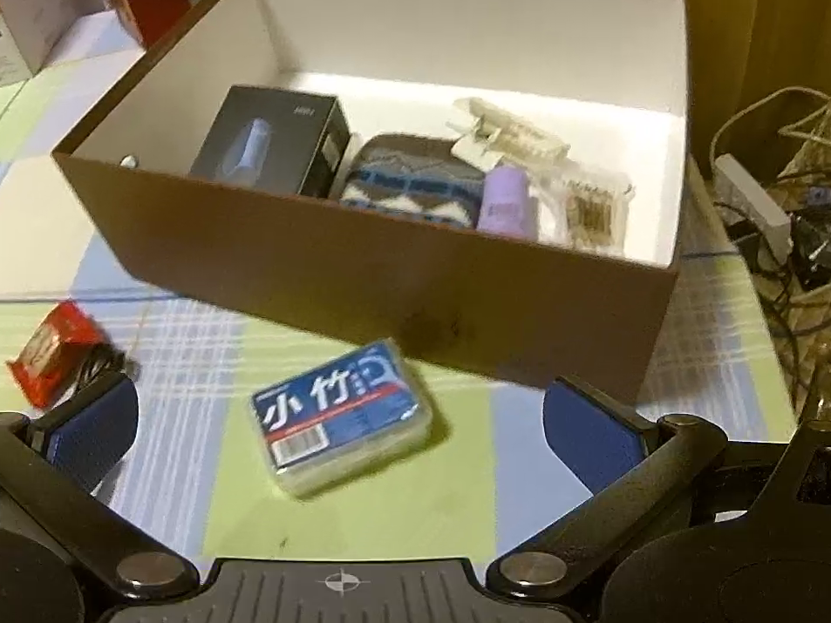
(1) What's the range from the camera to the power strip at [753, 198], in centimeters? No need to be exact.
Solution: 65 centimeters
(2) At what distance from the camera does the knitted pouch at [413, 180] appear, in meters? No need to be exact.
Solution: 0.41 meters
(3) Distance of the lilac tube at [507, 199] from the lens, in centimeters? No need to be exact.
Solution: 38 centimeters
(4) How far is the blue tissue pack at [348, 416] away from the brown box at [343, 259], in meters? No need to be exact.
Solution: 0.08 meters
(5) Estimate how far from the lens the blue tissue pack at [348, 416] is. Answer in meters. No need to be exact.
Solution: 0.31 meters
